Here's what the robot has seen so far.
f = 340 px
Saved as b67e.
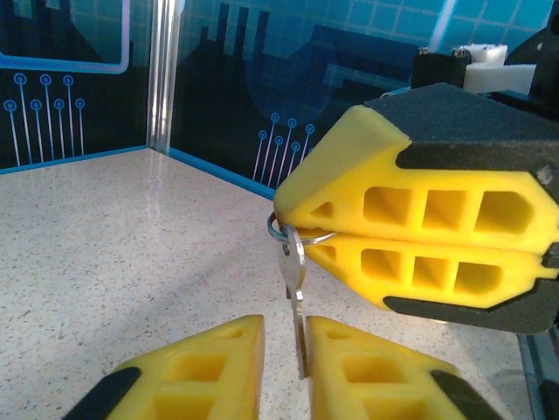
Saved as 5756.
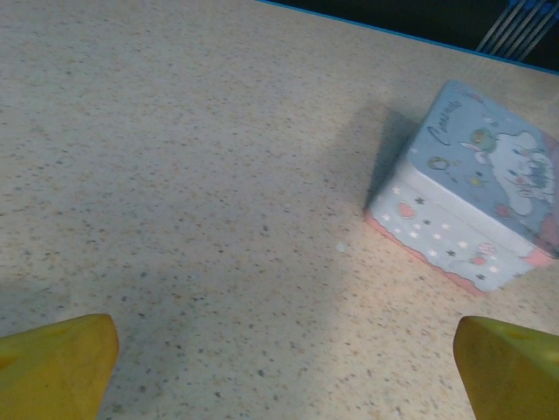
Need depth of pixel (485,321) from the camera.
0.083 m
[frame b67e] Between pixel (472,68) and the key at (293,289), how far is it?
0.131 m
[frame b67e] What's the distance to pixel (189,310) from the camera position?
0.336 m
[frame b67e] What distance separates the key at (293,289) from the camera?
0.086 m
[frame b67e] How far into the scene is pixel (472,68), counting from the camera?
0.148 m
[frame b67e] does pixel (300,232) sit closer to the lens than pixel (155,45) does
yep
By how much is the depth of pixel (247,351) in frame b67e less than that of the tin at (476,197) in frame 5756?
0.173 m
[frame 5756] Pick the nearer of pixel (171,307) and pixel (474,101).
pixel (171,307)
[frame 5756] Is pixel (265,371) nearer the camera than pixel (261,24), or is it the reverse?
pixel (265,371)
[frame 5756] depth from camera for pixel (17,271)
0.202 m
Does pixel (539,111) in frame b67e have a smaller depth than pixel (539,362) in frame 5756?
nope
